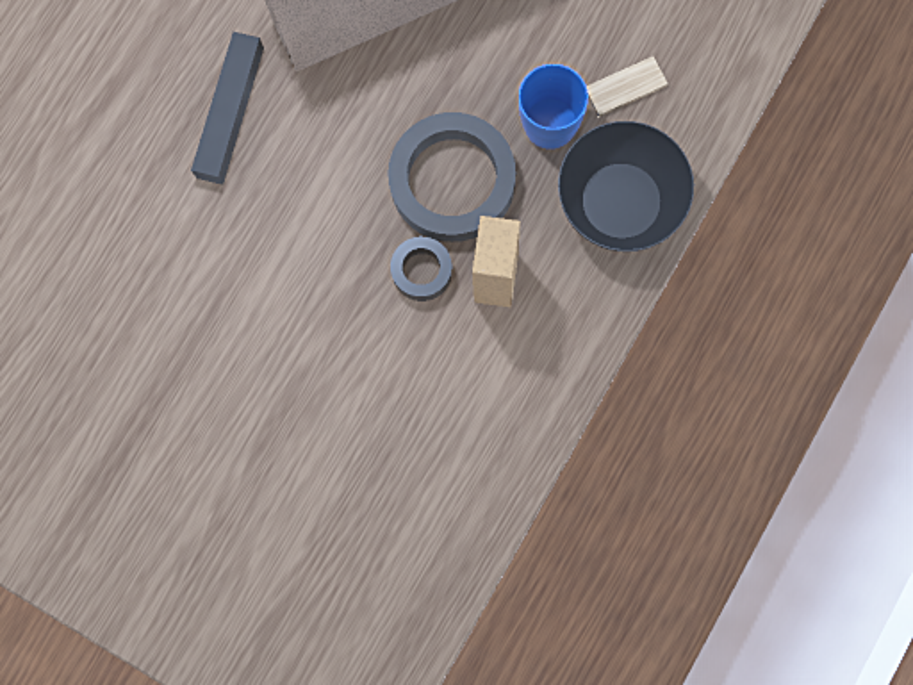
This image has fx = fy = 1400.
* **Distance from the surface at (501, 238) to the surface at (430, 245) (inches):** 4.2
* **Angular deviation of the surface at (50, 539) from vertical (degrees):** 90
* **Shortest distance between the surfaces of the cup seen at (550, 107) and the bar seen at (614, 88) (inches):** 0.6
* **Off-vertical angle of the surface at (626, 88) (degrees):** 89
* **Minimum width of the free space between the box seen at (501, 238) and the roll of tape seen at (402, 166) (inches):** 0.5
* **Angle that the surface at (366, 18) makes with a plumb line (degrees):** 0
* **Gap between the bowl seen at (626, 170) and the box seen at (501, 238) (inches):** 1.7
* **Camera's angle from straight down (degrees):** 11
